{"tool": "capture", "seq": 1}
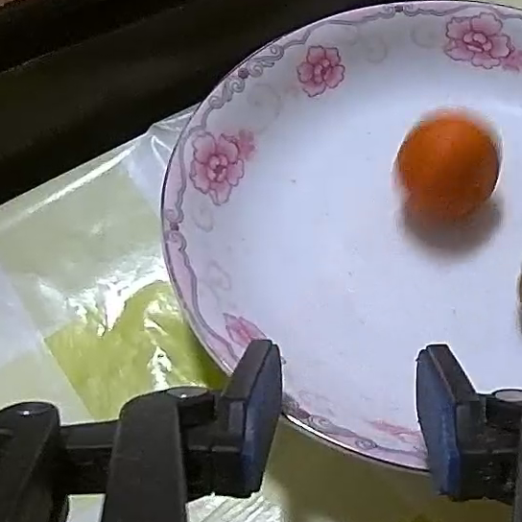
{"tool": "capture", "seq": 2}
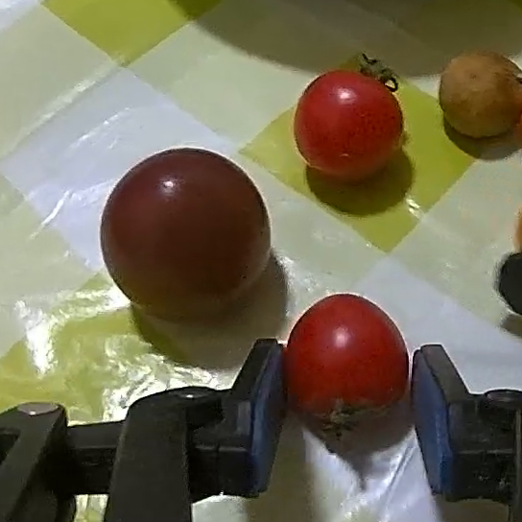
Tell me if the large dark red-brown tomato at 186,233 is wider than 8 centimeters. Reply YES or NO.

NO

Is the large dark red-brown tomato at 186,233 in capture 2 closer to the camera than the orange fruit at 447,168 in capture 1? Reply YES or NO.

YES

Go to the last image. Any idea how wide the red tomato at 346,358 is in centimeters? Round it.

3 centimeters

